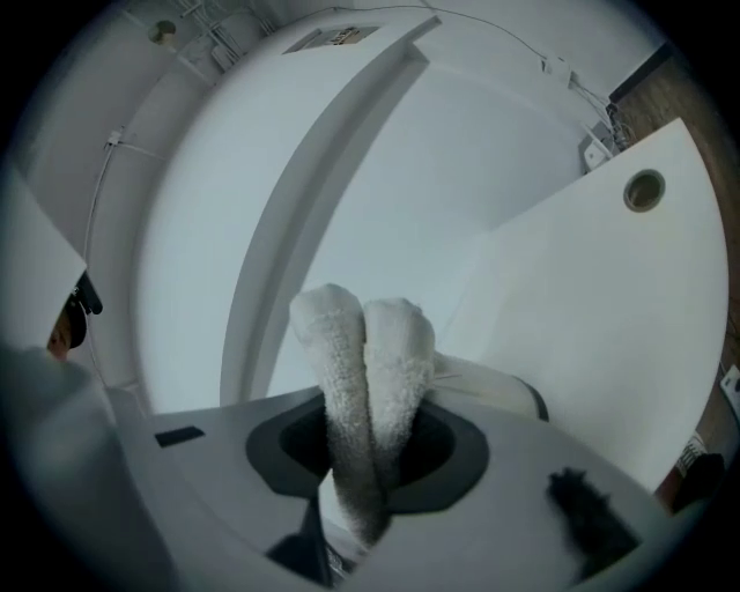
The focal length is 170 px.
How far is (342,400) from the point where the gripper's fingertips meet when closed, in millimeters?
39

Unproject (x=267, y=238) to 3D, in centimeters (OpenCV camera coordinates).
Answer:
(-35.7, -19.2, 54.2)

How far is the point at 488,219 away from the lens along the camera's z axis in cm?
50.6

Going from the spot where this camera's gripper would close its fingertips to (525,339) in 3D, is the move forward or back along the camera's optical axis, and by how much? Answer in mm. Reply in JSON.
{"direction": "forward", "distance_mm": 113}

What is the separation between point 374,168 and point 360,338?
66.7cm

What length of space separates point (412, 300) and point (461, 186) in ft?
1.43

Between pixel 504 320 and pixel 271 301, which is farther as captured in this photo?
pixel 271 301

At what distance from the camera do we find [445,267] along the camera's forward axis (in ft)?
1.79

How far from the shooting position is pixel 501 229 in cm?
47.3

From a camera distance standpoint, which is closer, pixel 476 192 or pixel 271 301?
pixel 476 192

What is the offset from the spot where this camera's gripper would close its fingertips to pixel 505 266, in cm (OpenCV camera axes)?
(34.3, -12.1, 26.2)

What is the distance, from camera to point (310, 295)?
0.10 m

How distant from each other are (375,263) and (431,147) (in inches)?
19.23

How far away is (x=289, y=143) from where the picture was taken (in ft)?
1.42

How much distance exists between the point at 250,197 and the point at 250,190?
1.11 inches

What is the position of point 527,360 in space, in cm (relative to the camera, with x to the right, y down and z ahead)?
(23.1, 9.7, 19.6)

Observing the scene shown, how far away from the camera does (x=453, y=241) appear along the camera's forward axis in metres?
0.53

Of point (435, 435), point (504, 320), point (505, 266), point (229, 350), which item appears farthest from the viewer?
point (229, 350)

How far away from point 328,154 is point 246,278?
556 mm

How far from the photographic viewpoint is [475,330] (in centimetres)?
38.5

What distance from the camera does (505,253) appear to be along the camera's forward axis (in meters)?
0.39

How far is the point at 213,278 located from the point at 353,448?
750 mm

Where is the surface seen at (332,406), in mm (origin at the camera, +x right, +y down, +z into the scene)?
(-17, 50, 68)

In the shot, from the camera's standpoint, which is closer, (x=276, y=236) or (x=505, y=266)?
(x=505, y=266)

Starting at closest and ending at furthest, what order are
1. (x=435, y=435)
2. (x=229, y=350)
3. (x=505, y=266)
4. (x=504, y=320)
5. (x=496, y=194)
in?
(x=435, y=435) → (x=504, y=320) → (x=505, y=266) → (x=496, y=194) → (x=229, y=350)

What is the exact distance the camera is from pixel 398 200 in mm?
550

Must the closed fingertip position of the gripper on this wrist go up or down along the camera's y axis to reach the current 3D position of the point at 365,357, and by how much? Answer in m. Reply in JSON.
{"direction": "up", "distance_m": 0.023}
